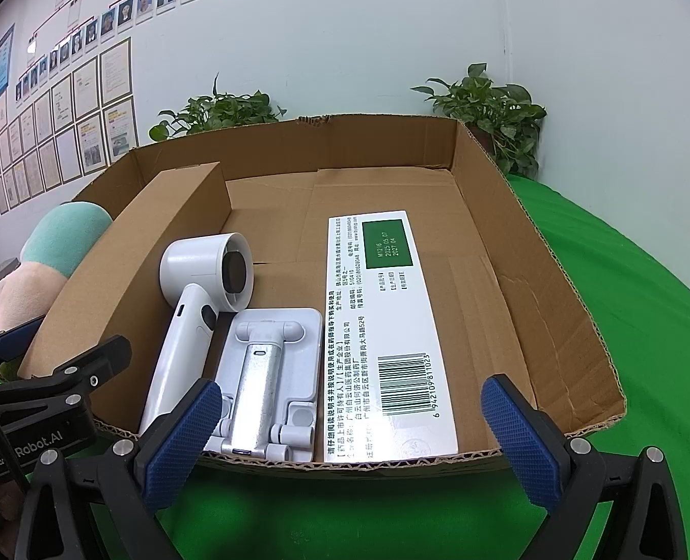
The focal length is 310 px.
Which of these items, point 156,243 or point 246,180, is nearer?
point 156,243

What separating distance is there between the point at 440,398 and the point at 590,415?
8.3 cm

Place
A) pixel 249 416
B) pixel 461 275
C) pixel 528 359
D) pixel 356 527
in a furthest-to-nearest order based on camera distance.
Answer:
pixel 461 275 > pixel 528 359 > pixel 249 416 > pixel 356 527

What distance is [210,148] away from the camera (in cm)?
36.4

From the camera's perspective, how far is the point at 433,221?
0.982 ft

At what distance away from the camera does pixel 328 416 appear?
142 mm

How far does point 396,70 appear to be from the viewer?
1.00 meters

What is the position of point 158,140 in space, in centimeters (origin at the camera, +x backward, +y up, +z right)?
(-81.8, 45.9, -60.7)

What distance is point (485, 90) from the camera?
0.83 metres

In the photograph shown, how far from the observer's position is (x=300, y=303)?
23.4 cm

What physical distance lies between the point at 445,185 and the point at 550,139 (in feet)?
2.45

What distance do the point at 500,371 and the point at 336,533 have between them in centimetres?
14.1

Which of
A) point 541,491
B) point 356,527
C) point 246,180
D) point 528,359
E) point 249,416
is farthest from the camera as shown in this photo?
point 246,180

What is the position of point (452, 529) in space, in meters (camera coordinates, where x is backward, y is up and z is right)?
(-0.116, -0.128, 0.055)

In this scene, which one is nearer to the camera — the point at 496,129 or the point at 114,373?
the point at 114,373

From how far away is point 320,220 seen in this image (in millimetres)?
310

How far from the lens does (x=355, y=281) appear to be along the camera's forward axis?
0.20 m

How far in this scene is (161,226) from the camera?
0.705ft

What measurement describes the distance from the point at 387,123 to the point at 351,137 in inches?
1.86

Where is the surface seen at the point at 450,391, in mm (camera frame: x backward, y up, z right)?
(-178, -69, 65)

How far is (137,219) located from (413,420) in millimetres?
259

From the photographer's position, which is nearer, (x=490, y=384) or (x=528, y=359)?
(x=490, y=384)

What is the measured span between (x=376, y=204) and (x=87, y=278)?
0.28 meters
